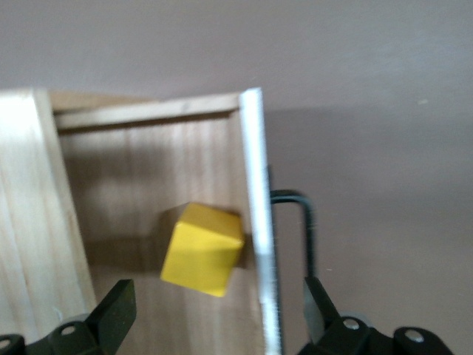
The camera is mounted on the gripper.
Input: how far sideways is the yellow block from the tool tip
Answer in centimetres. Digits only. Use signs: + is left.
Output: +0.8
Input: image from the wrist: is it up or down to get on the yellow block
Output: up
